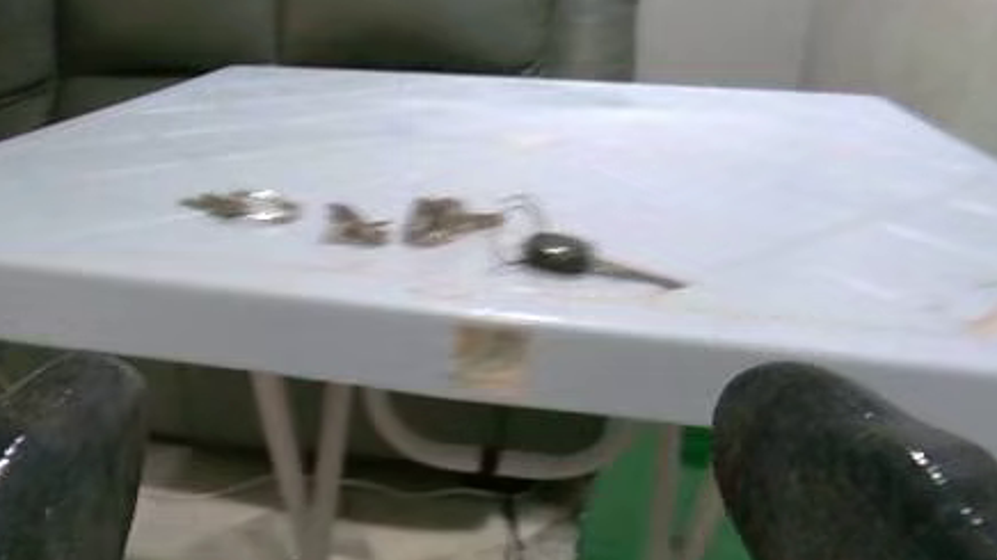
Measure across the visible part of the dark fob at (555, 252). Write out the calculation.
True size ≈ 3.4 cm
Endpoints: (524, 248), (594, 258)
Size in the image = √((594 - 524)² + (258 - 248)²) = 71 px
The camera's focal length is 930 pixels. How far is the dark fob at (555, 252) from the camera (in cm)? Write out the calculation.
Distance from the camera = focal length · true size / size in the image = 930 · 3.4 / 71 = 44.5 cm
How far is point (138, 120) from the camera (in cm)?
78.2
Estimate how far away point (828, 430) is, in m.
0.082
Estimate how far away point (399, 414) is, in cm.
90.3
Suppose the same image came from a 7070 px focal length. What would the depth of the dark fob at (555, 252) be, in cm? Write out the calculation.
Distance from the camera = focal length · true size / size in the image = 7070 · 3.4 / 71 = 338.6 cm
